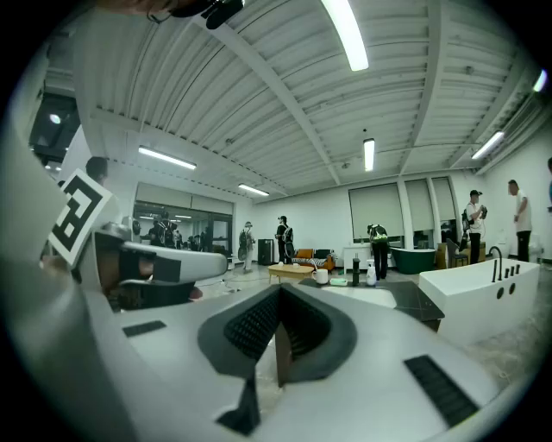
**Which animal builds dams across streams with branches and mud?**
The beaver.

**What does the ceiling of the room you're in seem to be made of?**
It seems to be made of white corrugated metal panels with beams.

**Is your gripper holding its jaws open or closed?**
I can't tell for sure from this view whether it's open or closed.

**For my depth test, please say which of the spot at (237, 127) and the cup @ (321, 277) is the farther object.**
The spot at (237, 127).

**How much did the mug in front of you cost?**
Can't tell from the photo.

